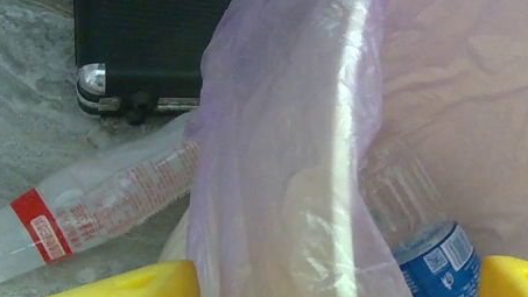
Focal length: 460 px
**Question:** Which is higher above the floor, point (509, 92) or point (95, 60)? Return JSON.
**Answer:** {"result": "point (509, 92)"}

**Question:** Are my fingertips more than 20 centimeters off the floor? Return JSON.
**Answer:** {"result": true}

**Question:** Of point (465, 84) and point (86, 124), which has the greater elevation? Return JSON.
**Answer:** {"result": "point (465, 84)"}

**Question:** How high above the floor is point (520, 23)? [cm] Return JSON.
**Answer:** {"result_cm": 22.8}

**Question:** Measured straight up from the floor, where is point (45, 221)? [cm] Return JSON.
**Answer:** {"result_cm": 3.3}

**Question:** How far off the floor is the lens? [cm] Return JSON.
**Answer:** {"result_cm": 35.0}

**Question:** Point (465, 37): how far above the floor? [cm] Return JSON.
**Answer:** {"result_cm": 20.7}

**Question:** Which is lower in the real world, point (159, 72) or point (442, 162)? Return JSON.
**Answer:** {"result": "point (159, 72)"}

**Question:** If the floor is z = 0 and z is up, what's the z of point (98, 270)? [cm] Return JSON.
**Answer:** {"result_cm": 0.0}

